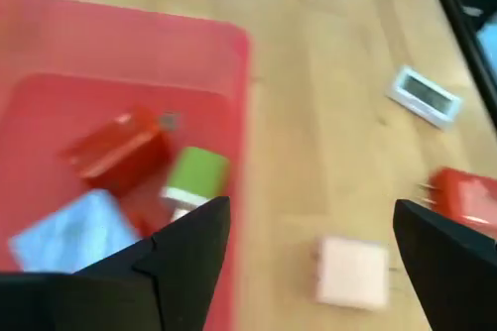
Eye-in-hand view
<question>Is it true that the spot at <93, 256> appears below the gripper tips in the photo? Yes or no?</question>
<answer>Yes.</answer>
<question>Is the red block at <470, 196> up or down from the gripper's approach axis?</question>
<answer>Shift down.</answer>
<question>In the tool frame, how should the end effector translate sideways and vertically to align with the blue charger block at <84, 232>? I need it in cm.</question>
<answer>It's 10.7 cm left and 3.4 cm down.</answer>
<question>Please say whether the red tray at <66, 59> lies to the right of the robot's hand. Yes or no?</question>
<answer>No</answer>
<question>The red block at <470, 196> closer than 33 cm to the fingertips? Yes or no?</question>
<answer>Yes</answer>
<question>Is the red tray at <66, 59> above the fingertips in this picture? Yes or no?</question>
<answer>Yes.</answer>
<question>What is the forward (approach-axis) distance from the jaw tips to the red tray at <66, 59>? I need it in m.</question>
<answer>0.162 m along the approach axis.</answer>
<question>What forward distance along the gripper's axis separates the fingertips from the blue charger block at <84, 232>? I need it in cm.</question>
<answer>3.7 cm from the fingertips.</answer>
